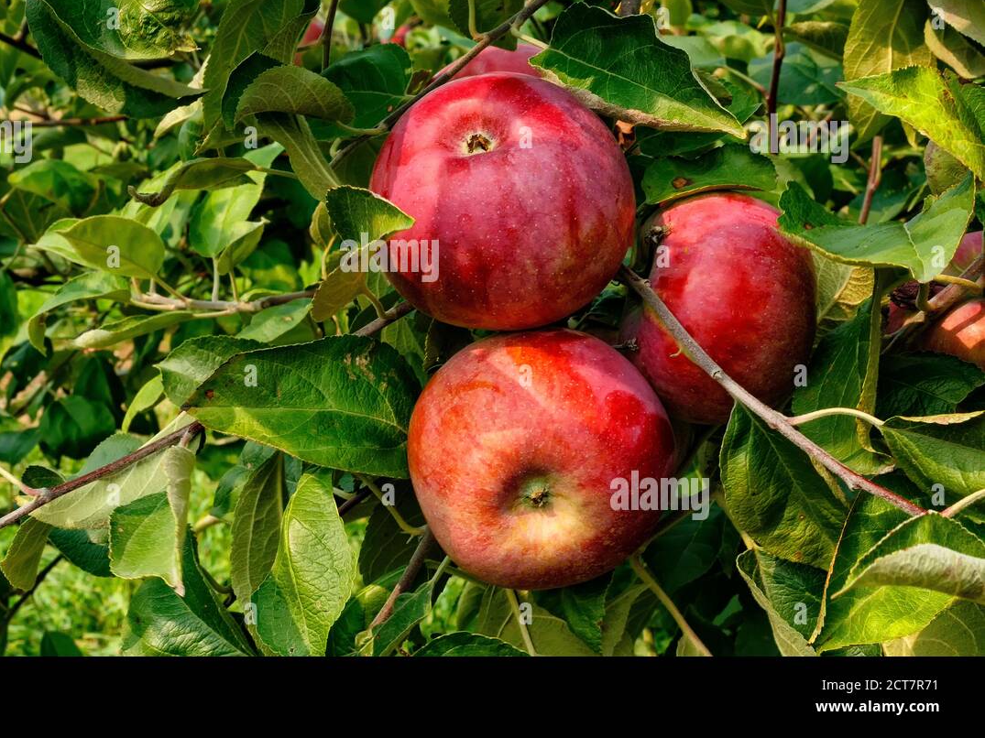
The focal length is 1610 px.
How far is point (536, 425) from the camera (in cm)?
47.3
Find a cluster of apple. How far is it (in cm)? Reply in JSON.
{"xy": [541, 269], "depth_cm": 46.9}
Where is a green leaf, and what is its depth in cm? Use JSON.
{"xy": [316, 402], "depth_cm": 49.3}
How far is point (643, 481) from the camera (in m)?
0.480
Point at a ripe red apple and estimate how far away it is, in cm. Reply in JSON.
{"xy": [536, 458], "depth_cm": 47.5}
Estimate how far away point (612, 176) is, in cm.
48.4
